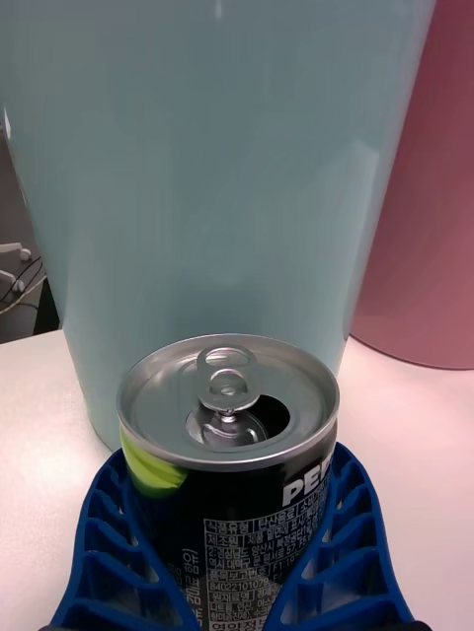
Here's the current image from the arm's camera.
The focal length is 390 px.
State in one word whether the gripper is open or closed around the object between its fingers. Closed
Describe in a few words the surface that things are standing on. A plain white tabletop
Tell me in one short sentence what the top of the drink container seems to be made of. It seems to be made of shiny metal.
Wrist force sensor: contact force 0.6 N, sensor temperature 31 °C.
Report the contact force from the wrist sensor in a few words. 0.6 N
What's the camera depth reading for the point at column 350, row 275? I need it in m. 0.148
